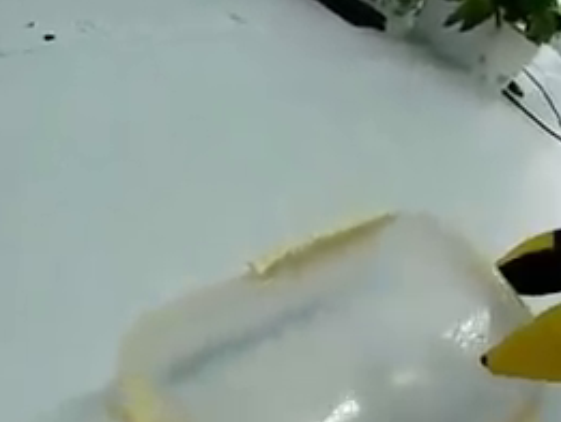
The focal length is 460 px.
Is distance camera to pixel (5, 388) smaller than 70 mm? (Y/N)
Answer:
N
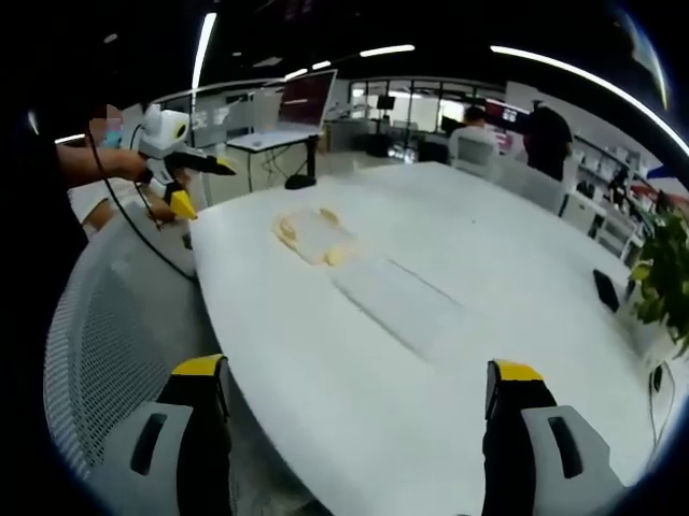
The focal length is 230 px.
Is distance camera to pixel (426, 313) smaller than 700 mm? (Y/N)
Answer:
Y
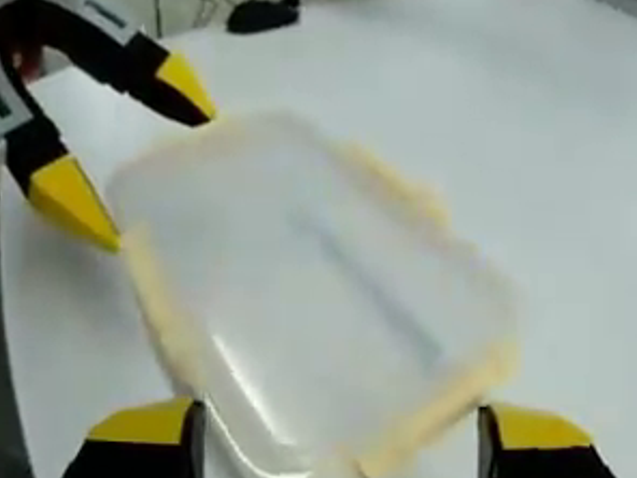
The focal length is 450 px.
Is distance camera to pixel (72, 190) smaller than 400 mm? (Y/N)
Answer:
Y
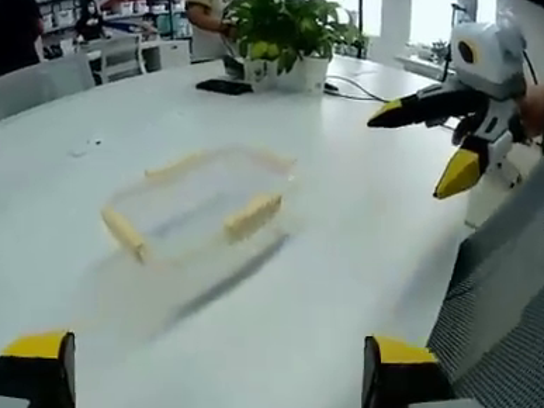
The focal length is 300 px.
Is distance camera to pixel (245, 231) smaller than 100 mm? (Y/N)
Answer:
N
